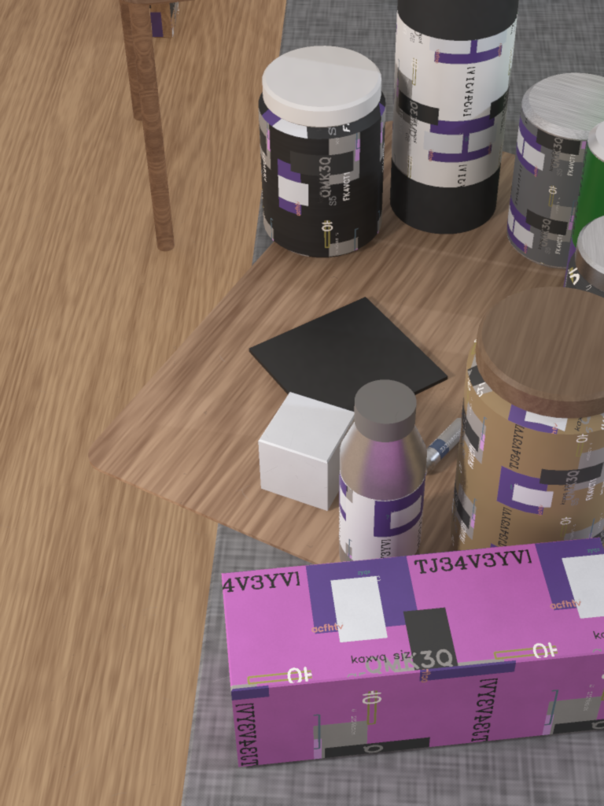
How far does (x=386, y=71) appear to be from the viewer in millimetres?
1073

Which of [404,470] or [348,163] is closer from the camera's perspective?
[404,470]

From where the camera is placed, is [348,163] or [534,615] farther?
[348,163]

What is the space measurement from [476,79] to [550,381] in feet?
0.99

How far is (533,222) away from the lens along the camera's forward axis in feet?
2.86

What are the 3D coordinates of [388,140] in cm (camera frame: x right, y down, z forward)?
(6.5, -19.8, 100.1)

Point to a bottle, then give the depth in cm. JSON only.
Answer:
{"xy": [381, 475], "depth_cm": 64.9}

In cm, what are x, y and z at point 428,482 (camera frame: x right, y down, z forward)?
(7.3, 4.6, 76.1)

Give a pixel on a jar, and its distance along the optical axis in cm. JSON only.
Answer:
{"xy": [322, 150], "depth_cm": 83.5}

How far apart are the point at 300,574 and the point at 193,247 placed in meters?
1.55

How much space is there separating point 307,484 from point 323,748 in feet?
0.53

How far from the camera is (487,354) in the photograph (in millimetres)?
616

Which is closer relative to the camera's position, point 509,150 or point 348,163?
point 348,163

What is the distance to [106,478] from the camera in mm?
1787

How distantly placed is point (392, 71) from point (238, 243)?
3.537 ft

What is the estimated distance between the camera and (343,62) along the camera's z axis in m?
0.85

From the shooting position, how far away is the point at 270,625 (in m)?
0.61

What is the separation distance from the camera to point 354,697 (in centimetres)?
60.2

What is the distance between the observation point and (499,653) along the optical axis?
59.9 cm
